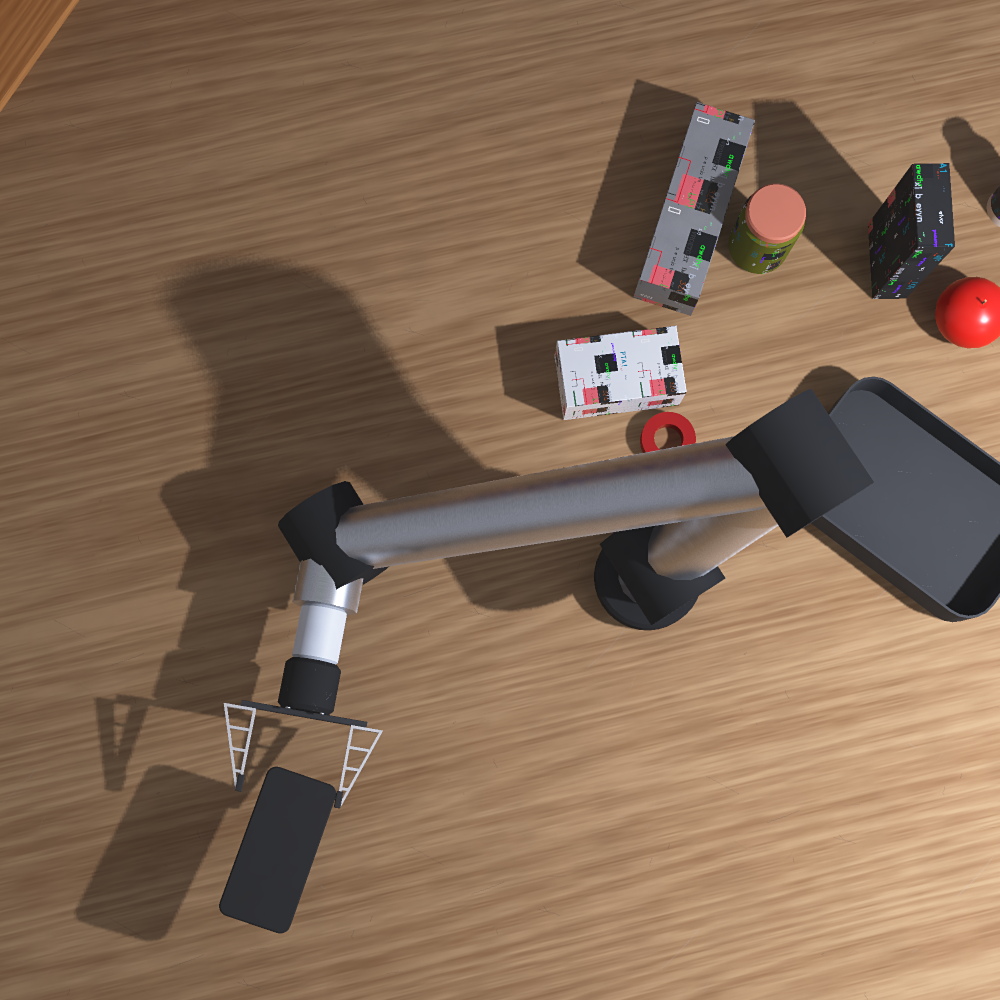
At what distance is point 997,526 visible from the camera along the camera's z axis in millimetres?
1672

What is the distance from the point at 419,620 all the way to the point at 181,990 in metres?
0.46

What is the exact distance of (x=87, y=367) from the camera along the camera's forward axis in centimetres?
169.5

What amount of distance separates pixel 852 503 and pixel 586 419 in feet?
1.00

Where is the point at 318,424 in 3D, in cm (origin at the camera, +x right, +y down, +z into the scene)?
(-20.0, -8.3, 168.7)

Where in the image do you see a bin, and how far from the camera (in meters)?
(919,502), 1.675 meters

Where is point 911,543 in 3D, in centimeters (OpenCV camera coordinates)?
(44.8, 4.7, 166.8)

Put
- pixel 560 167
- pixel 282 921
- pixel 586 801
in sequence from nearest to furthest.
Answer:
pixel 282 921 → pixel 586 801 → pixel 560 167

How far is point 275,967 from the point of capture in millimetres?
1597

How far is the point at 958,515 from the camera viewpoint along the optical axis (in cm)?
167.3

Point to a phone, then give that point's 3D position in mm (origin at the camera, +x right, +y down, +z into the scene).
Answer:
(277, 850), at (-220, 346, 1511)

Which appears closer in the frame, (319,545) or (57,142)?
(319,545)

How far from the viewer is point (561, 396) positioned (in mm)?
1674

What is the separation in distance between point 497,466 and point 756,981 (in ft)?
2.00

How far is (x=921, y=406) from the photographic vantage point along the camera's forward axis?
1.64 m

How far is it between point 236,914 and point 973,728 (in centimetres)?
79.4

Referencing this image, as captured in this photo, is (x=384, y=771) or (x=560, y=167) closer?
(x=384, y=771)

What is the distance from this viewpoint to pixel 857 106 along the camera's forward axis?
1749 mm

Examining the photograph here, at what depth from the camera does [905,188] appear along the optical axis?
1.57m
